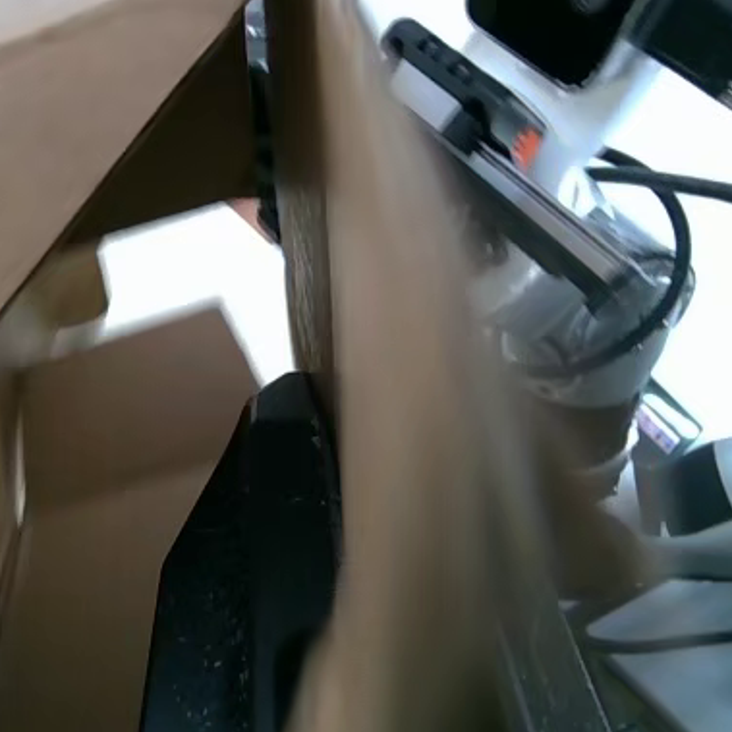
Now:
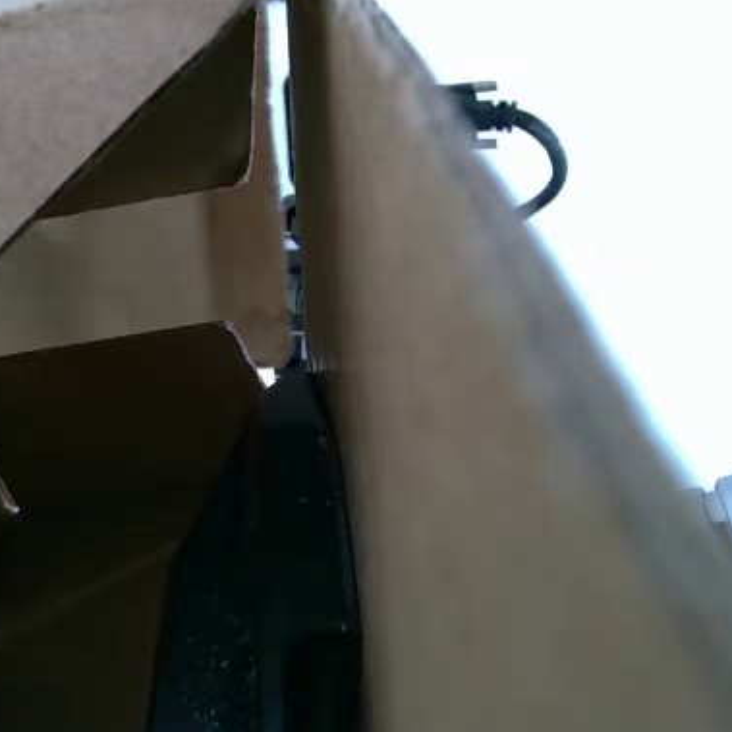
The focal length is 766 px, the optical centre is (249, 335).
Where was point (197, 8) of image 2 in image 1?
moved
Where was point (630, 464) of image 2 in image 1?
on the gripper
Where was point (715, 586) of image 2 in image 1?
on the gripper
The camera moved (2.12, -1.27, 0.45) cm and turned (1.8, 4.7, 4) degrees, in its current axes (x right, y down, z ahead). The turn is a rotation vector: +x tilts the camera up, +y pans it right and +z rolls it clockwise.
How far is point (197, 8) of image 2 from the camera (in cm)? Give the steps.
In image 1: it moved, so can't triangulate
Depth by eye ≈ 5.0 cm
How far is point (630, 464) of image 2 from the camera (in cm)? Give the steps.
In image 1: it moves with the camera, so can't triangulate
Depth by eye ≈ 4.0 cm
